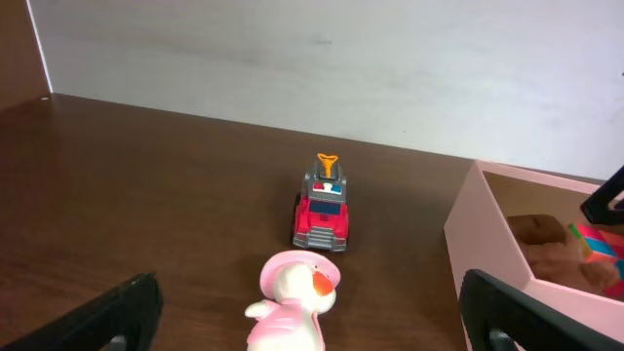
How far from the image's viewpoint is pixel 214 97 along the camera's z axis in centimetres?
60.3

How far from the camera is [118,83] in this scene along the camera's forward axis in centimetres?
60.5

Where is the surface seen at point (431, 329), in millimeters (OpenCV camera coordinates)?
(104, 134, 276)

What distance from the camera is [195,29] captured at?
0.545 m

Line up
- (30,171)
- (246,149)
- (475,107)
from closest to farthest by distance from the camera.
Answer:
(30,171), (246,149), (475,107)

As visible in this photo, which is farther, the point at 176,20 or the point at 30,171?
the point at 176,20

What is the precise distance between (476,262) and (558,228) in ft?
0.403

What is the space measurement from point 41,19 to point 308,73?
0.486 metres

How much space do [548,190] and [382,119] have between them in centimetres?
30.8

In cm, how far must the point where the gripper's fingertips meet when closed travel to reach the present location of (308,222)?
22.6

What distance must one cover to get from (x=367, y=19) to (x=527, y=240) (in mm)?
397

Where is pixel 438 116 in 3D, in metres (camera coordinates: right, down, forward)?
(0.233, -0.111, 0.585)

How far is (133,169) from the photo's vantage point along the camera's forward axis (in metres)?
0.431

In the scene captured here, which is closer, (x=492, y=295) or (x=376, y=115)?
(x=492, y=295)

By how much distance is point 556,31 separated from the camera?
0.501 metres

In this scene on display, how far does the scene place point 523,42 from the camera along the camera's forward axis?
1.683 feet

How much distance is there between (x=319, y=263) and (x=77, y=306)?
0.646 feet

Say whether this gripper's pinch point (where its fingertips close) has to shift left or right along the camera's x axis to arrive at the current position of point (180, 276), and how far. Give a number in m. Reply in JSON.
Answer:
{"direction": "left", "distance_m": 0.120}

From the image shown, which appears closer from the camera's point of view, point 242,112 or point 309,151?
point 309,151

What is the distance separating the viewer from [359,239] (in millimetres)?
369

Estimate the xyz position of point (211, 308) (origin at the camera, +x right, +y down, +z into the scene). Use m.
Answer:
(-0.086, 0.112, 0.266)

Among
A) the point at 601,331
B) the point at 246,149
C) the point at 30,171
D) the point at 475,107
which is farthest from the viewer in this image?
the point at 475,107

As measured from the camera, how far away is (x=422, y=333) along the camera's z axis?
10.68 inches

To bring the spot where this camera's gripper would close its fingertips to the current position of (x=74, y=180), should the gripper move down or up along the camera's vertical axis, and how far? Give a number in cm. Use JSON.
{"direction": "up", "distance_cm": 2.8}

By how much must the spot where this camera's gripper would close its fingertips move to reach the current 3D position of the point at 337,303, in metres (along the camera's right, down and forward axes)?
(0.024, 0.082, 0.191)

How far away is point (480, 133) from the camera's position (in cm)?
59.4

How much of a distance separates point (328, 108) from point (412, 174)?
19.7cm
